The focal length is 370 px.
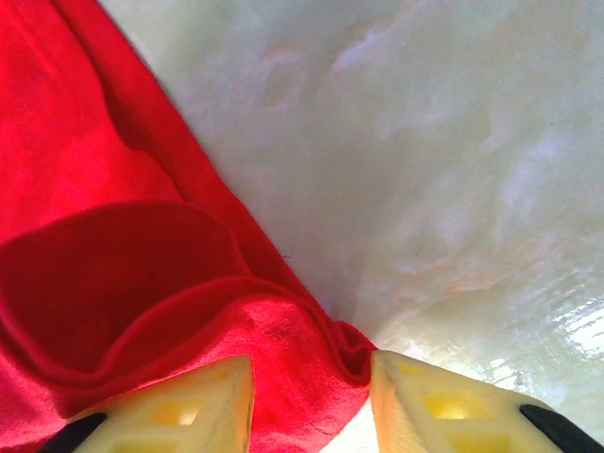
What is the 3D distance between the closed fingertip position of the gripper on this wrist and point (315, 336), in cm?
0.9

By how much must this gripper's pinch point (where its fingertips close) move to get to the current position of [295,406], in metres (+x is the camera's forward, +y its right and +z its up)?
(0.013, -0.004, -0.016)

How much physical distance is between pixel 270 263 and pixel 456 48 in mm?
77

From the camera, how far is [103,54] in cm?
11.9

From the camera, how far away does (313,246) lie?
0.112 meters

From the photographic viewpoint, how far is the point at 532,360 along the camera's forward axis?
98mm

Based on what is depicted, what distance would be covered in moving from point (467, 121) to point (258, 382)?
93 millimetres

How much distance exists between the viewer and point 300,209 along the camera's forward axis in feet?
0.366

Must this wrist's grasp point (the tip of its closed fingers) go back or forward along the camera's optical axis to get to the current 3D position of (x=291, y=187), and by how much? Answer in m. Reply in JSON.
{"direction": "forward", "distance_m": 0.018}

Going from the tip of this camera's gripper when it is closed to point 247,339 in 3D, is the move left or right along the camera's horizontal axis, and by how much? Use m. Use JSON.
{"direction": "left", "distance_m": 0.017}

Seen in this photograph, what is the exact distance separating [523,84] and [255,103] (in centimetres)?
7.1

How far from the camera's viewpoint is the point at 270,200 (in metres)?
0.114

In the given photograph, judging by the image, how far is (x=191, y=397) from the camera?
7.1 centimetres

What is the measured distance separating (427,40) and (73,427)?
111mm

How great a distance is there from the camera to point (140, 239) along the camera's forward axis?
0.356 feet

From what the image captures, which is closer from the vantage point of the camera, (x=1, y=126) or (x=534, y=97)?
(x=534, y=97)

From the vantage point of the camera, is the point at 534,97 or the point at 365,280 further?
the point at 365,280

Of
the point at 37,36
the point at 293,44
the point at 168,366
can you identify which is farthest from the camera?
the point at 37,36

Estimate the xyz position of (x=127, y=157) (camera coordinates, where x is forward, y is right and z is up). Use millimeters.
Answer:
(120, -58, 23)

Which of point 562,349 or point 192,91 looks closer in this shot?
point 562,349

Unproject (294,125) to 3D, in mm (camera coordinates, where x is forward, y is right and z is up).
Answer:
(107, -3, 30)

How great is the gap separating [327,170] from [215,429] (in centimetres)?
7.1

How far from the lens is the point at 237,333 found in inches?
3.84

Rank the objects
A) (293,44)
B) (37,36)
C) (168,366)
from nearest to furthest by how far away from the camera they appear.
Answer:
(168,366)
(293,44)
(37,36)

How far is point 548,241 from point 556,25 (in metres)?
0.050

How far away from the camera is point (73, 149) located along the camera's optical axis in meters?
0.126

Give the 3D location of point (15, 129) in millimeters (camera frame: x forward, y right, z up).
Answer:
(133, -106, 36)
